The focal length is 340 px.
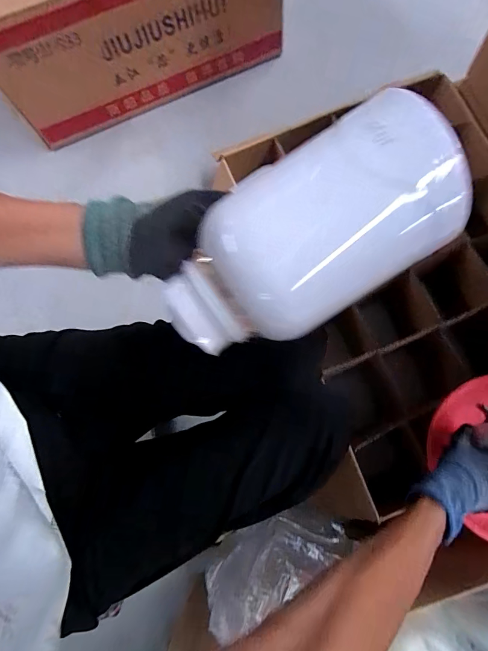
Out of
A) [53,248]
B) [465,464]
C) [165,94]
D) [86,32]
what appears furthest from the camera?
[165,94]

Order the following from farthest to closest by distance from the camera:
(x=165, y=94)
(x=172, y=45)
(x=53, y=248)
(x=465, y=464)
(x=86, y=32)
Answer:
1. (x=165, y=94)
2. (x=172, y=45)
3. (x=86, y=32)
4. (x=465, y=464)
5. (x=53, y=248)

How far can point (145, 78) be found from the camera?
0.91 metres

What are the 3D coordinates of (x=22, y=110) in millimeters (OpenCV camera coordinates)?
(-486, -478, 885)

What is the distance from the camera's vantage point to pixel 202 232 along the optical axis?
267 millimetres

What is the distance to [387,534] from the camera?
0.29 m

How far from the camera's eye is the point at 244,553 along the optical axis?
47.7cm

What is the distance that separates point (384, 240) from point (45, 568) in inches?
13.16

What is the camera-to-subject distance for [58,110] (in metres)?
0.92

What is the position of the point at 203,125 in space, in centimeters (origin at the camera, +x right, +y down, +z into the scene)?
(-9.6, -55.5, 103.3)

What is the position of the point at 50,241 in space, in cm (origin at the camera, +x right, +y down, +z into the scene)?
(-15.1, -6.5, 30.4)

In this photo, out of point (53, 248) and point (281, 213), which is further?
point (53, 248)

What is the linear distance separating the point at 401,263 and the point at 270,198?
114mm

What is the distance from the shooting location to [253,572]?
0.41 m

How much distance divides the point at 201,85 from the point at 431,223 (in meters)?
0.95

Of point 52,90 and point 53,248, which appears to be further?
point 52,90

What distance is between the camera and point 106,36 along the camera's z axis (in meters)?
0.81

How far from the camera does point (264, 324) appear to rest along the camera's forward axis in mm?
265

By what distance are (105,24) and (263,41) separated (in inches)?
15.53

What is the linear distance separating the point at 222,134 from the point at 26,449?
978 millimetres

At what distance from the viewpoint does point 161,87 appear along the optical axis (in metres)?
0.94

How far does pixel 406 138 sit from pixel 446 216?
0.07 meters

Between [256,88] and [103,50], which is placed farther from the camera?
[256,88]
